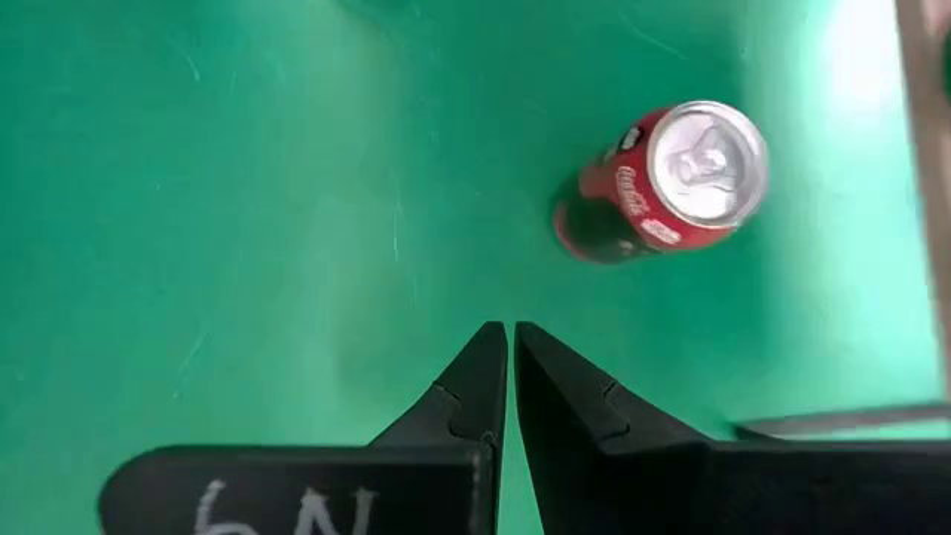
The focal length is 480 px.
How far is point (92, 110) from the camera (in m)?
0.285
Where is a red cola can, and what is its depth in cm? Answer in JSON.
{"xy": [672, 190], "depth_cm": 20.0}
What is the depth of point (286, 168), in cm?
29.6
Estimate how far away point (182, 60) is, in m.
0.294
